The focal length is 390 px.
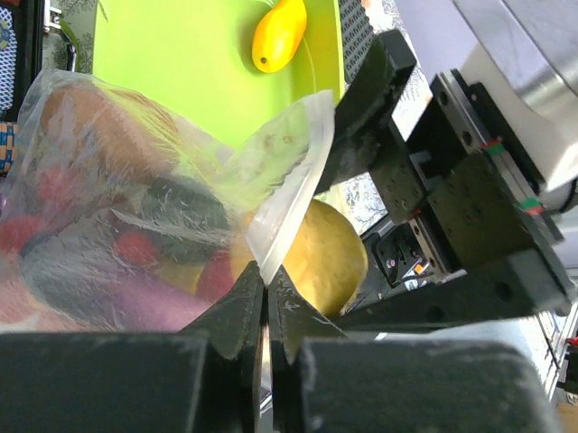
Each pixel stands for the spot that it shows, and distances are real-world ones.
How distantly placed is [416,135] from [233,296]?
0.138m

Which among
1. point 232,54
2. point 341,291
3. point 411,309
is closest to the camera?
point 411,309

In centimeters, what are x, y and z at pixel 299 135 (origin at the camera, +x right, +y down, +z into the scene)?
(0.4, -3.7, 17.7)

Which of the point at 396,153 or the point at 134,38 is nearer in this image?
the point at 396,153

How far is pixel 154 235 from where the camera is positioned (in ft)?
0.563

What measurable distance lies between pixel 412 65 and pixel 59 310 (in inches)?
7.87

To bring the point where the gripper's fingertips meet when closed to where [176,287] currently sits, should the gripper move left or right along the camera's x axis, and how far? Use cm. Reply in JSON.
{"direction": "left", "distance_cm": 3.8}

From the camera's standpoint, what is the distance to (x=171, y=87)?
0.416 m

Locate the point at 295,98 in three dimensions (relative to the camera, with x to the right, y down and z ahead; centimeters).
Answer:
(0.8, -15.9, 52.7)

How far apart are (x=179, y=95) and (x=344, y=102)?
289 millimetres

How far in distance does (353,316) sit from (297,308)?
0.097 m

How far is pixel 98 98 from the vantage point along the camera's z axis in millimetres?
222

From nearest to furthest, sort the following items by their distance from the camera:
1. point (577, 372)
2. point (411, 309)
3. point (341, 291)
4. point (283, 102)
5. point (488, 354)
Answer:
point (488, 354) < point (411, 309) < point (341, 291) < point (283, 102) < point (577, 372)

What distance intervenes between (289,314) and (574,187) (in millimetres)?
152

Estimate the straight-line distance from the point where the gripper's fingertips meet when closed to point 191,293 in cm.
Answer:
3.4

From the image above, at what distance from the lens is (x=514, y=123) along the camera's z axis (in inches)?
5.54

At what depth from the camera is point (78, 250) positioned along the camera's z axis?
0.617 feet

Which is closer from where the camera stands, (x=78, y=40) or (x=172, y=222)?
(x=172, y=222)

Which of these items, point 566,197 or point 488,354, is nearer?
point 488,354

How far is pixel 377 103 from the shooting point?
17.2cm

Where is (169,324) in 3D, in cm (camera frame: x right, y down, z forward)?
(-5.0, 4.5, 15.9)

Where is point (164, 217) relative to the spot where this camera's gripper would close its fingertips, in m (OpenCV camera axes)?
(-0.048, -0.020, 0.026)

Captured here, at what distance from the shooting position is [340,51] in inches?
19.35

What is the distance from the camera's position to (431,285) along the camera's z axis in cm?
16.3

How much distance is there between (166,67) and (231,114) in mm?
89

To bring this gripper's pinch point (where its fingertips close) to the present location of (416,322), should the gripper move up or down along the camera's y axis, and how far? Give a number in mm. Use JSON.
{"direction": "down", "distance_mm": 25}

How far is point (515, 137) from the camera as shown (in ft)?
0.468
